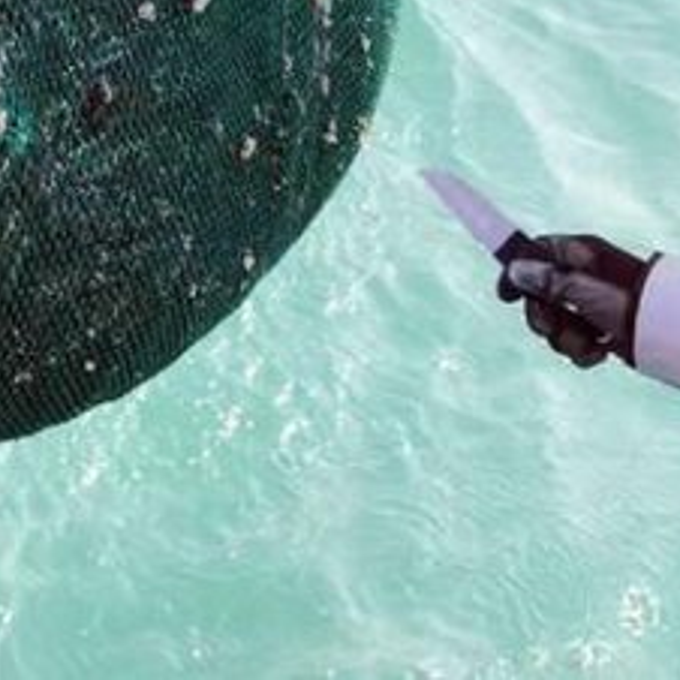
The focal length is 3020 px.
Along the viewing direction, how far away is the black glove in centimeters? Just the number.
234

Check whether the distance from the camera to the spot at [353, 4] exceeds 100 cm.
Yep

How far is it from the black glove at [579, 296] over to the knife at [482, 221] in centimeters? Just the number.
10

What distance is there between the spot at [1, 230] and the spot at [353, 4] in centimeters? Just the number.
34

